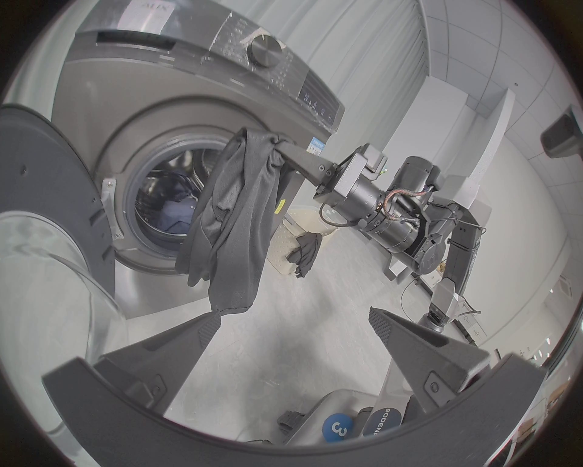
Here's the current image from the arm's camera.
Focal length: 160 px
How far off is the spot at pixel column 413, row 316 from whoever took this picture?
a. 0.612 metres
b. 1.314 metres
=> b
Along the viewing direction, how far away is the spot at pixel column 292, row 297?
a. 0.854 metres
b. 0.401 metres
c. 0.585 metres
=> a
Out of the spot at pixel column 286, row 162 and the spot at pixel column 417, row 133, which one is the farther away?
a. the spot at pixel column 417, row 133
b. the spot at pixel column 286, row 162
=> a
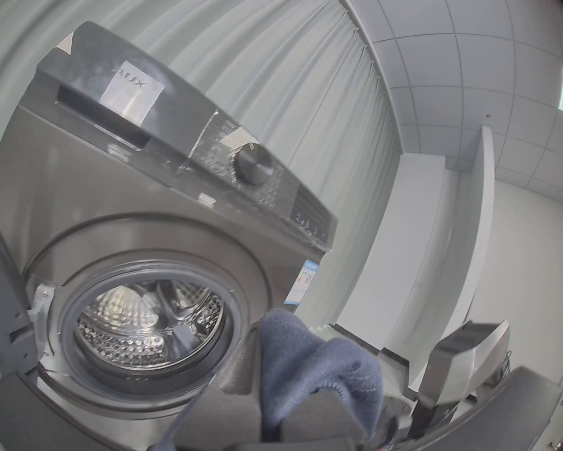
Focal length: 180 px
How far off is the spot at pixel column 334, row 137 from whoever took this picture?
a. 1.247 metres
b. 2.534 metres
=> a
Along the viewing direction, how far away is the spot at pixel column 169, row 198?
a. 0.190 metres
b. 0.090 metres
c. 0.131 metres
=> a
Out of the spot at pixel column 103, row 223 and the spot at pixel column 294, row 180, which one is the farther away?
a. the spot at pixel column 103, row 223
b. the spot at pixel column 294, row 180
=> b
